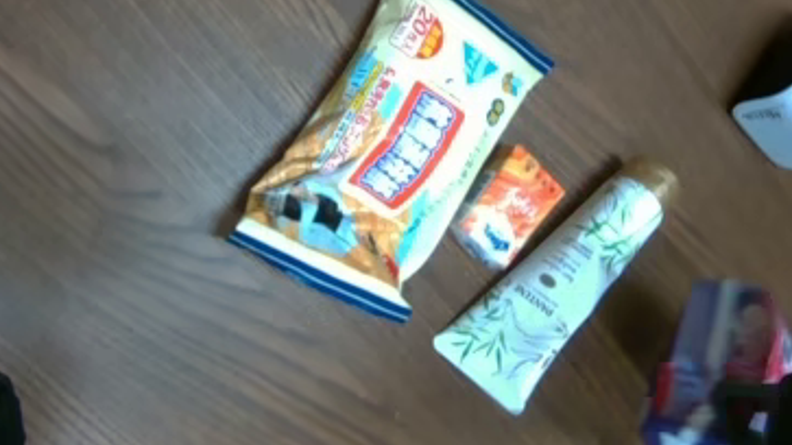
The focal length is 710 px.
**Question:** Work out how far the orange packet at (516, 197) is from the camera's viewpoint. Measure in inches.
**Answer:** It's 19.6 inches away.

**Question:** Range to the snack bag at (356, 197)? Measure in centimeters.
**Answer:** That's 46.1 centimeters.

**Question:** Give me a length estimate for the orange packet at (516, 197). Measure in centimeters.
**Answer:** Estimated 7.9 centimeters.

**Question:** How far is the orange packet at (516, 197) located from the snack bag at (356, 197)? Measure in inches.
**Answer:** About 4.6 inches.

